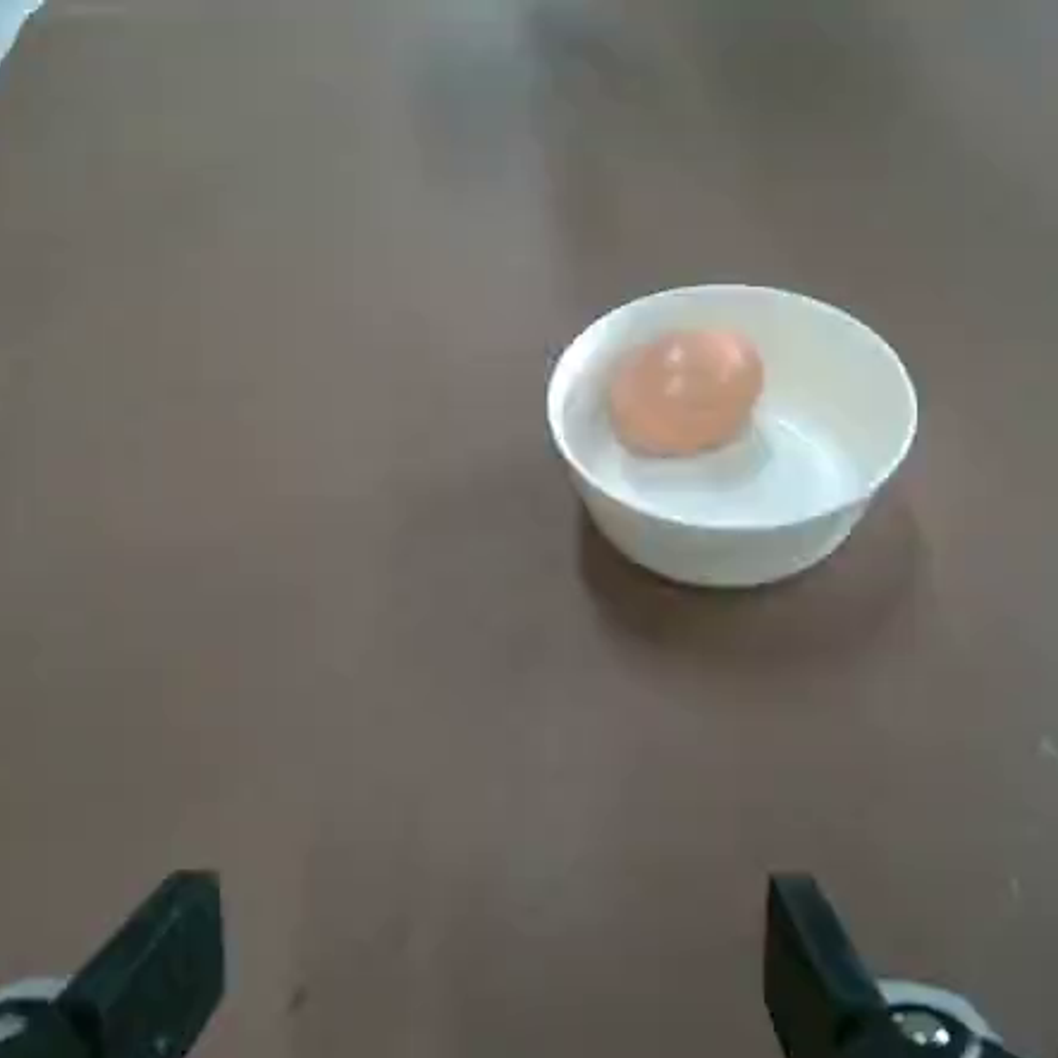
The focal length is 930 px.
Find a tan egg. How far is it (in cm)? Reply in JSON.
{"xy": [684, 392], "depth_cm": 33.4}
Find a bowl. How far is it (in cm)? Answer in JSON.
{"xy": [801, 459], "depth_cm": 34.3}
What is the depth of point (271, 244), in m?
0.467
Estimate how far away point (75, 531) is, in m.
0.360
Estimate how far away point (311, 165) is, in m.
0.511
